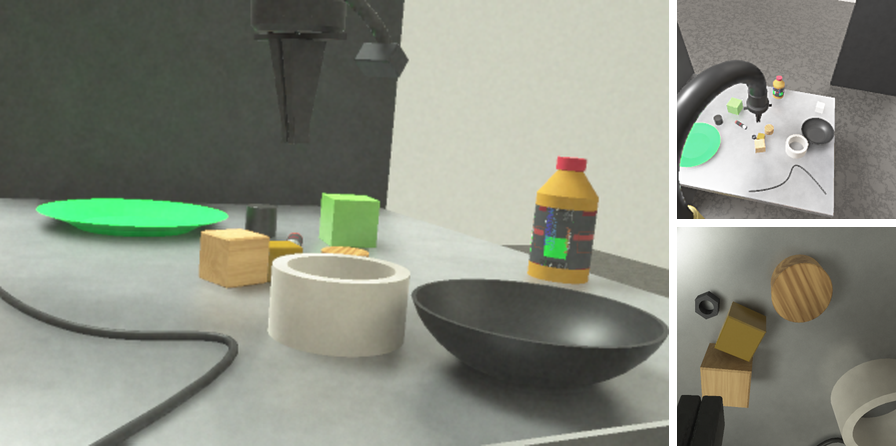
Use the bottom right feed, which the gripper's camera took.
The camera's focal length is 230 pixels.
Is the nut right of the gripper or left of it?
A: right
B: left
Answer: B
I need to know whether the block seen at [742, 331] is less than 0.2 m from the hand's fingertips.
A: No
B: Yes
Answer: B
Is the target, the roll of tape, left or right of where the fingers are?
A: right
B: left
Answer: A
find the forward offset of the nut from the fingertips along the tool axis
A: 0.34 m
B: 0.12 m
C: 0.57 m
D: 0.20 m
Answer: B
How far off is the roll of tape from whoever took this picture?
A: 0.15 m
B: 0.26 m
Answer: B
